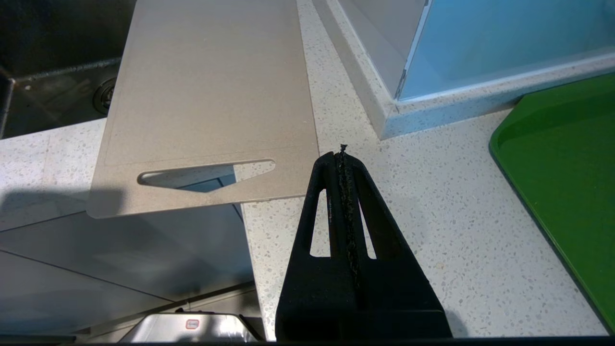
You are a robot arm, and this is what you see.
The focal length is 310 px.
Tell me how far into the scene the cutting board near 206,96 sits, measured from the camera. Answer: The cutting board near 206,96 sits about 405 millimeters away.
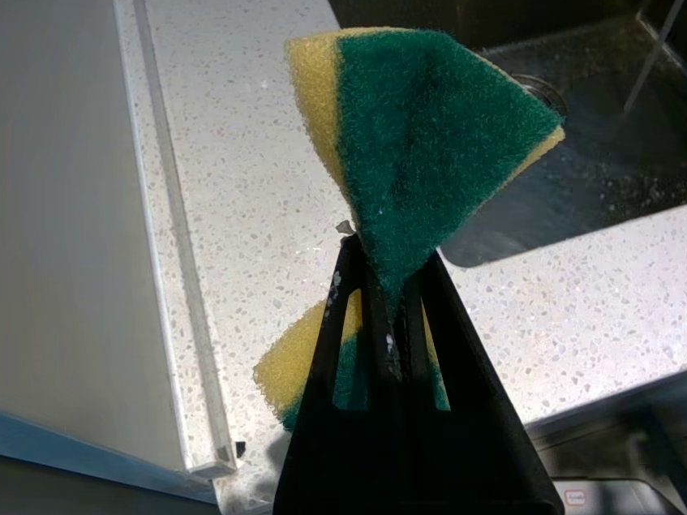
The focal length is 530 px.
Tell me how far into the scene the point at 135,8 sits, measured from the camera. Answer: The point at 135,8 sits about 455 millimeters away.
